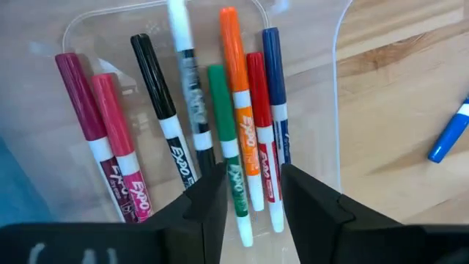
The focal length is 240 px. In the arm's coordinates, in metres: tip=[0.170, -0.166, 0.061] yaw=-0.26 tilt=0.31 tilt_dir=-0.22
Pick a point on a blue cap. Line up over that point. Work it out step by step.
Blue cap: pixel (271, 39)
Where the gripper would land: (228, 139)
Offset right in the image ≈ 0.027 m
Offset up in the image ≈ 0.061 m
Image right, in the arm's axes = (cos(yaw), sin(yaw)) = (cos(-0.26), sin(-0.26)) = (0.966, -0.257)
Image up, in the arm's axes = (-sin(yaw), cos(yaw)) = (0.257, 0.966)
Move = offset right × image right + offset up × image up = 0.027 × (0.966, -0.257) + 0.061 × (0.257, 0.966) = (0.042, 0.052) m
Goal = tip + move = (0.170, -0.166) + (0.042, 0.052) = (0.212, -0.114) m
Length of the move = √(0.042² + 0.052²) = 0.067 m
Already lined up (within 0.02 m)? 0.067 ≥ 0.02, so no
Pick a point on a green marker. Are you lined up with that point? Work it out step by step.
Green marker: pixel (218, 87)
Where the gripper would land: (228, 139)
Offset right in the image ≈ -0.005 m
Offset up in the image ≈ 0.033 m
Image right, in the arm's axes = (cos(yaw), sin(yaw)) = (cos(-0.26), sin(-0.26)) = (0.966, -0.257)
Image up, in the arm's axes = (-sin(yaw), cos(yaw)) = (0.257, 0.966)
Move = offset right × image right + offset up × image up = -0.005 × (0.966, -0.257) + 0.033 × (0.257, 0.966) = (0.004, 0.033) m
Goal = tip + move = (0.170, -0.166) + (0.004, 0.033) = (0.174, -0.133) m
Length of the move = √(0.004² + 0.033²) = 0.033 m
Lined up (within 0.02 m)? 0.033 ≥ 0.02, so no
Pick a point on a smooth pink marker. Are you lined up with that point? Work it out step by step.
Smooth pink marker: pixel (108, 102)
Where the gripper would land: (228, 139)
Offset right in the image ≈ -0.067 m
Offset up in the image ≈ 0.028 m
Image right, in the arm's axes = (cos(yaw), sin(yaw)) = (cos(-0.26), sin(-0.26)) = (0.966, -0.257)
Image up, in the arm's axes = (-sin(yaw), cos(yaw)) = (0.257, 0.966)
Move = offset right × image right + offset up × image up = -0.067 × (0.966, -0.257) + 0.028 × (0.257, 0.966) = (-0.058, 0.044) m
Goal = tip + move = (0.170, -0.166) + (-0.058, 0.044) = (0.112, -0.122) m
Length of the move = √((-0.058)² + 0.044²) = 0.073 m
Lined up (within 0.02 m)? 0.073 ≥ 0.02, so no
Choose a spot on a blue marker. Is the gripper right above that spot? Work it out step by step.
Blue marker: pixel (440, 153)
Where the gripper would land: (228, 139)
Offset right in the image ≈ 0.195 m
Offset up in the image ≈ -0.033 m
Image right, in the arm's axes = (cos(yaw), sin(yaw)) = (cos(-0.26), sin(-0.26)) = (0.966, -0.257)
Image up, in the arm's axes = (-sin(yaw), cos(yaw)) = (0.257, 0.966)
Move = offset right × image right + offset up × image up = 0.195 × (0.966, -0.257) + (-0.033) × (0.257, 0.966) = (0.180, -0.082) m
Goal = tip + move = (0.170, -0.166) + (0.180, -0.082) = (0.350, -0.248) m
Length of the move = √(0.180² + (-0.082)²) = 0.198 m
Lined up (within 0.02 m)? 0.198 ≥ 0.02, so no
